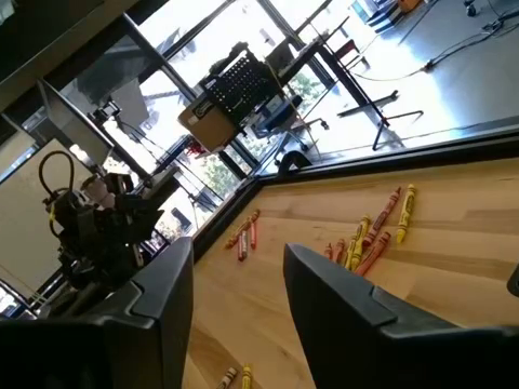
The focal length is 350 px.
Q1. Quick check: fingertips to the yellow crayon at column 408, row 209, along the approach axis, how far?
A1. 26.5 cm.

Q2. Quick check: fingertips to the red crayon at column 374, row 230, along the approach axis, how far?
A2. 26.9 cm.

Q3. On which side, left or right, of the fingers is the yellow crayon at column 408, row 209?
A3. Right.

Q4. Operator check: the red crayon at column 374, row 230 left or right of TCP?
A4. Right.

